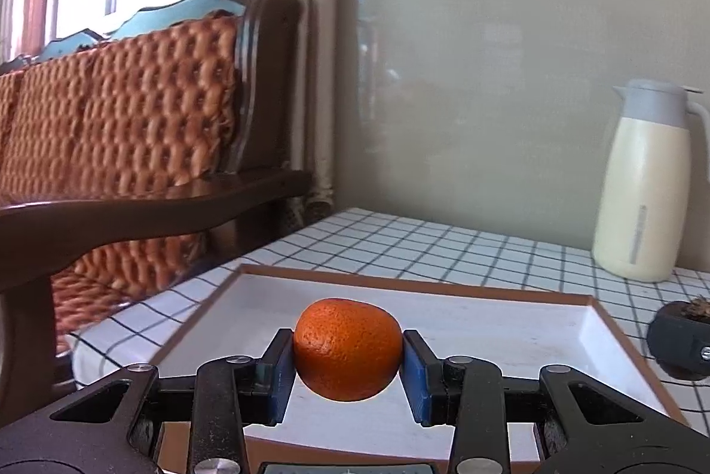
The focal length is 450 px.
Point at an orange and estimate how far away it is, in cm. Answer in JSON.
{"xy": [347, 344], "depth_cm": 13.1}
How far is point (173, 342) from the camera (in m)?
0.281
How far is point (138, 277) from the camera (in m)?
0.777
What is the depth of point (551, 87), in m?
0.654
